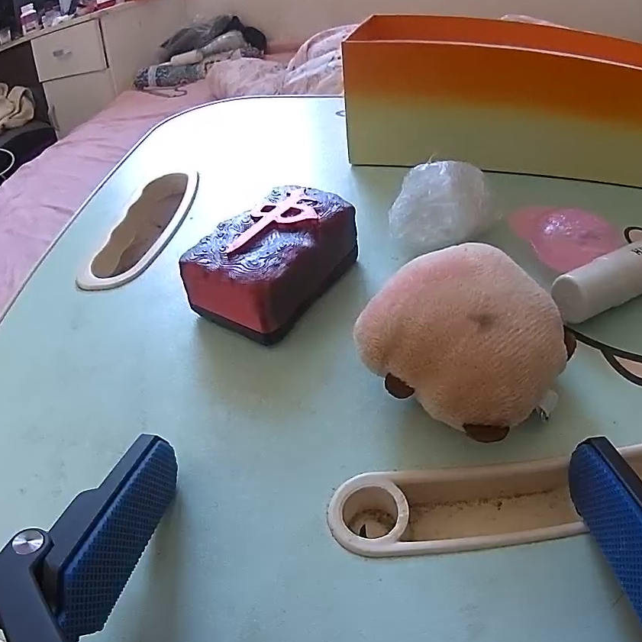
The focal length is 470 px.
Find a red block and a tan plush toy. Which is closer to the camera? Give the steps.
Red block: at (268, 268), depth ≈ 13.8 cm
Tan plush toy: at (466, 325), depth ≈ 10.9 cm
Compare the depths: 10.9 < 13.8
Closer: tan plush toy
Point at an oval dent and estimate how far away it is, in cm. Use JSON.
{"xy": [142, 226], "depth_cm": 21.3}
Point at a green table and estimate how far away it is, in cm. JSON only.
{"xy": [66, 409], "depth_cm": 12.8}
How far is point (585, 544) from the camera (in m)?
0.094
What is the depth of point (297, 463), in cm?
11.6
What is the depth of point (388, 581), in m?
0.092
